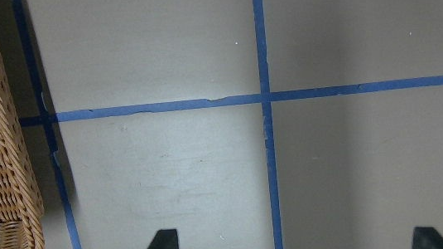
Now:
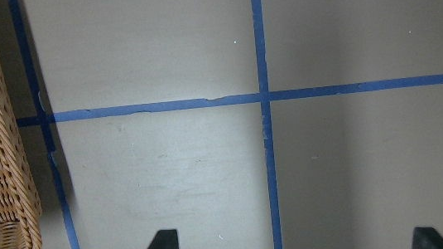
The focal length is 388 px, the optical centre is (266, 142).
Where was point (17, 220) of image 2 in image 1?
[20, 219]
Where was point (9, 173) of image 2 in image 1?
[12, 172]
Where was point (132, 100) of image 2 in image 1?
[134, 101]
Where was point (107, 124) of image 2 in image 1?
[109, 124]
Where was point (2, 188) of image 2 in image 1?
[5, 187]
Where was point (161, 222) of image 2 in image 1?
[161, 222]
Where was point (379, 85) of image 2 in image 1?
[380, 86]
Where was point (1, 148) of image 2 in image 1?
[4, 148]
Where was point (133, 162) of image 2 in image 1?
[135, 162]
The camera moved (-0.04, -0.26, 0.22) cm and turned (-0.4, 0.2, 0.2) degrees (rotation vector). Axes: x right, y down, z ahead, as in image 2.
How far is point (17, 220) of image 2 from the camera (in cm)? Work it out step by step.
Match in image 1: (20, 219)
Lens distortion: small
Corrected for the turn = (20, 219) rotated by (0.4, -0.2, -0.2) degrees = (19, 217)
Disparity in y = 217 - 220 = -3 px, too small to triangulate
Depth ≈ 44.2 cm
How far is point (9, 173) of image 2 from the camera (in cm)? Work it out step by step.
Match in image 1: (12, 172)
Lens distortion: small
Corrected for the turn = (12, 172) rotated by (0.4, -0.2, -0.2) degrees = (10, 170)
Disparity in y = 170 - 173 = -3 px, too small to triangulate
Depth ≈ 38.1 cm
